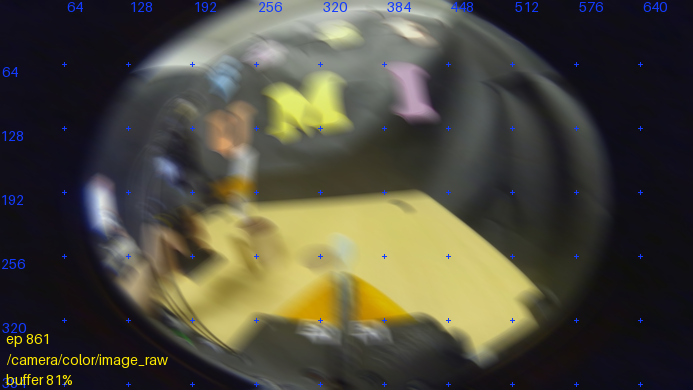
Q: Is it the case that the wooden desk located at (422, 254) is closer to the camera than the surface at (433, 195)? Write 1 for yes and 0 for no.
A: 1
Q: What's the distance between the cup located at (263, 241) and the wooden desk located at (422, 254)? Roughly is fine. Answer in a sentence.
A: It comes to 31 centimetres.
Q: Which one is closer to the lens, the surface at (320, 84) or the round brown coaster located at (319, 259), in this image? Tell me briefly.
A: Closer: the round brown coaster located at (319, 259)
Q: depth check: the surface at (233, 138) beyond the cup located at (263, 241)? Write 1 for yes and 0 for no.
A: 1
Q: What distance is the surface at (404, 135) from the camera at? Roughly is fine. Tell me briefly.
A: 60 centimetres from the camera.
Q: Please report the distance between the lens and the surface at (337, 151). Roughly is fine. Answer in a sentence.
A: The depth is 67 centimetres.
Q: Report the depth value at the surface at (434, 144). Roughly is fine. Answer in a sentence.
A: The surface at (434, 144) sits about 59 centimetres away.
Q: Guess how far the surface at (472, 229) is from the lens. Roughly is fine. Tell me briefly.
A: Somewhere near 66 centimetres.
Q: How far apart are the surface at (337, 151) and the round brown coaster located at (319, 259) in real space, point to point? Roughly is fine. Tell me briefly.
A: About 49 centimetres, straight-line.
